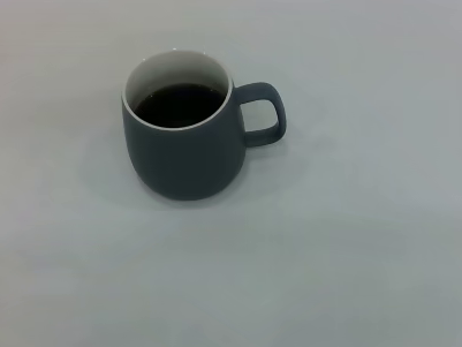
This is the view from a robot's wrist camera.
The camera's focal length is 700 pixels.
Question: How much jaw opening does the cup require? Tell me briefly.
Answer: The physical width of the cup comes out to 10.3 cm.

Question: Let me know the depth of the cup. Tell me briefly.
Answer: Seen from the camera, the cup lies at a depth of 51.5 cm.

